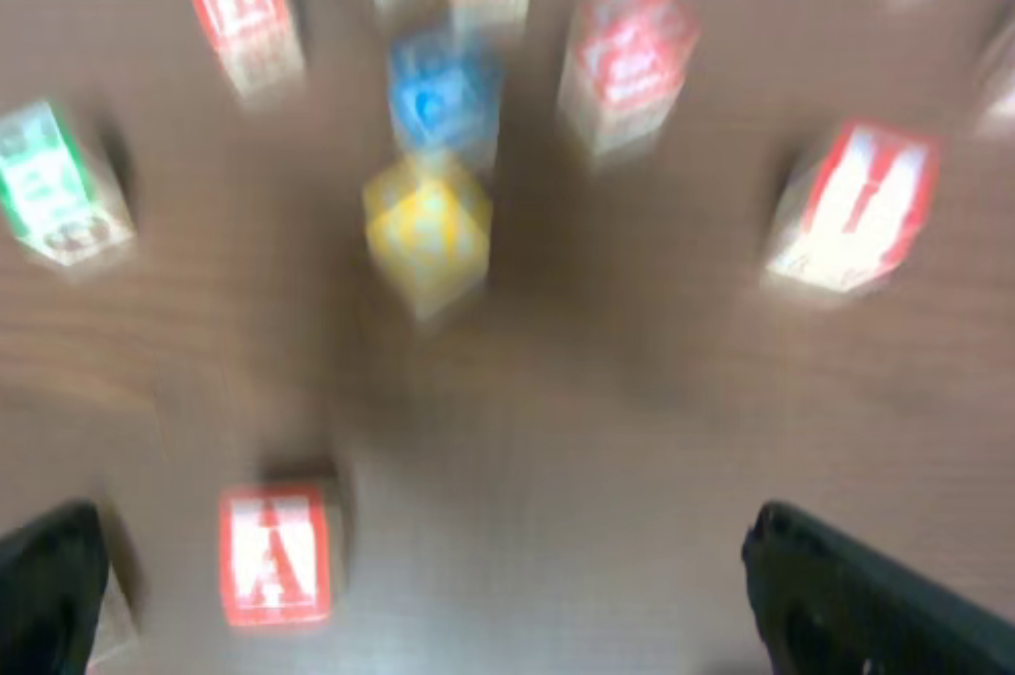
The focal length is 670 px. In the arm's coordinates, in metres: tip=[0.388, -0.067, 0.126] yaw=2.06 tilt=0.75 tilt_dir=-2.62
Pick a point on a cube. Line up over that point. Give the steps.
Cube: pixel (854, 205)
Where the gripper would land: (429, 525)
Error right in the picture ≈ 0.135 m
Error up in the picture ≈ 0.099 m
Picture right, in the arm's axes = (cos(yaw), sin(yaw)) = (cos(2.06), sin(2.06)) = (-0.470, 0.883)
Picture up, in the arm's axes = (-sin(yaw), cos(yaw)) = (-0.883, -0.470)
Move = error right × picture right + error up × picture up = 0.135 × (-0.470, 0.883) + 0.099 × (-0.883, -0.470) = (-0.151, 0.073) m
Target = tip + move = (0.388, -0.067) + (-0.151, 0.073) = (0.237, 0.006) m
Distance to move = √((-0.151)² + 0.073²) = 0.168 m
Already lined up (within 0.02 m)? 0.168 ≥ 0.02, so no
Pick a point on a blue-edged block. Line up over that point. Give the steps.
Blue-edged block: pixel (445, 72)
Where the gripper would land: (429, 525)
Error right in the picture ≈ 0.005 m
Error up in the picture ≈ 0.150 m
Picture right, in the arm's axes = (cos(yaw), sin(yaw)) = (cos(2.06), sin(2.06)) = (-0.470, 0.883)
Picture up, in the arm's axes = (-sin(yaw), cos(yaw)) = (-0.883, -0.470)
Move = error right × picture right + error up × picture up = 0.005 × (-0.470, 0.883) + 0.150 × (-0.883, -0.470) = (-0.135, -0.066) m
Target = tip + move = (0.388, -0.067) + (-0.135, -0.066) = (0.253, -0.133) m
Distance to move = √((-0.135)² + (-0.066)²) = 0.150 m
Already lined up (within 0.02 m)? 0.150 ≥ 0.02, so no
